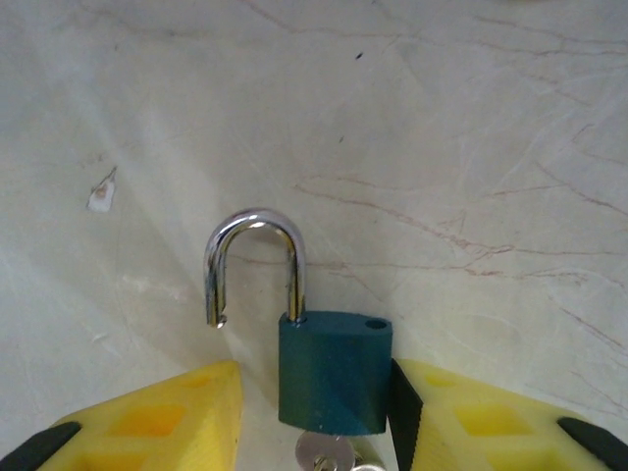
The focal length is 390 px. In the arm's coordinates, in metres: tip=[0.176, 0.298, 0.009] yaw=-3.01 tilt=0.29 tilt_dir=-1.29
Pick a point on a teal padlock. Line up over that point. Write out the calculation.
Teal padlock: pixel (334, 377)
Spot straight below the gripper: (315, 382)
Gap right in the picture ~ 0.005 m
Gap up in the picture ~ 0.007 m
Picture right, in the arm's axes = (cos(yaw), sin(yaw)) = (cos(-3.01), sin(-3.01)) = (-0.991, -0.131)
Picture up, in the arm's axes = (-sin(yaw), cos(yaw)) = (0.131, -0.991)
Move = gap right * picture right + gap up * picture up = 0.005 * (-0.991, -0.131) + 0.007 * (0.131, -0.991) = (-0.004, -0.008) m
Goal = tip + move = (0.176, 0.298) + (-0.004, -0.008) = (0.172, 0.290) m
Length of the move = sqrt((-0.004)**2 + (-0.008)**2) = 0.009 m
Lined up already (within 0.02 m)? 0.009 < 0.02, so yes
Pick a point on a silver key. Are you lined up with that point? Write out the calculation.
Silver key: pixel (326, 454)
Spot straight below the gripper: (315, 382)
Gap right in the picture ~ 0.003 m
Gap up in the picture ~ -0.018 m
Picture right, in the arm's axes = (cos(yaw), sin(yaw)) = (cos(-3.01), sin(-3.01)) = (-0.991, -0.131)
Picture up, in the arm's axes = (-sin(yaw), cos(yaw)) = (0.131, -0.991)
Move = gap right * picture right + gap up * picture up = 0.003 * (-0.991, -0.131) + (-0.018) * (0.131, -0.991) = (-0.005, 0.017) m
Goal = tip + move = (0.176, 0.298) + (-0.005, 0.017) = (0.171, 0.315) m
Length of the move = sqrt((-0.005)**2 + 0.017**2) = 0.018 m
Lined up (within 0.02 m)? 0.018 < 0.02, so yes
